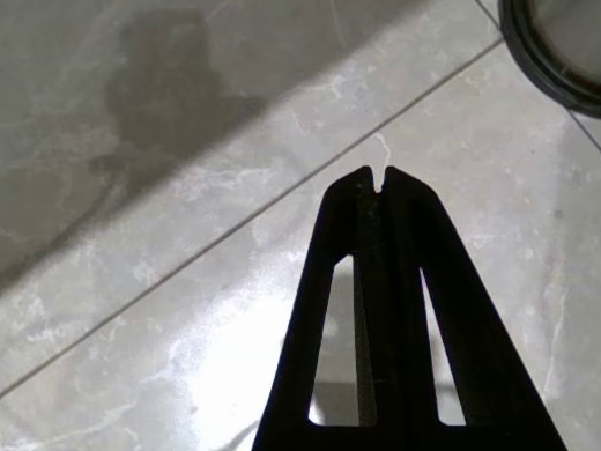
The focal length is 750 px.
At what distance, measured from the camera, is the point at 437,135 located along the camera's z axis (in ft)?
2.38

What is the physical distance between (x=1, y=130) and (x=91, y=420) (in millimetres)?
288

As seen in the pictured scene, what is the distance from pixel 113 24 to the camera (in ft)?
2.46

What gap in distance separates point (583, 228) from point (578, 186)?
4.0 cm

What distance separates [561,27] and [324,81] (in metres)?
0.22

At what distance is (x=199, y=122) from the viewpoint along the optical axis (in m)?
0.73

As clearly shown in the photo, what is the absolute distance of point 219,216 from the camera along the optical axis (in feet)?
2.33

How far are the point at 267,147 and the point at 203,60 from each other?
10.8 centimetres

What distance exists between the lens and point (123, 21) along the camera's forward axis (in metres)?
0.75

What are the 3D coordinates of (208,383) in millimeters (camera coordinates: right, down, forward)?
(-83, 142, 677)

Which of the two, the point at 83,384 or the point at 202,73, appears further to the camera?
the point at 202,73

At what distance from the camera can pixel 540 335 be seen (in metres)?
0.69

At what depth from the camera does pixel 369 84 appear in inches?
29.09

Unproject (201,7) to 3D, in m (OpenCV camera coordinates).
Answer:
(-0.098, -0.216, 0.755)

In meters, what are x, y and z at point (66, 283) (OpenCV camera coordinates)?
(-0.215, 0.054, 0.696)

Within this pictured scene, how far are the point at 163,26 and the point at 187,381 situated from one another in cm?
34.5

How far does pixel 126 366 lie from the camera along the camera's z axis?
2.235 feet

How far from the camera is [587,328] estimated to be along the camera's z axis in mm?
688

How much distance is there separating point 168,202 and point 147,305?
0.10 metres
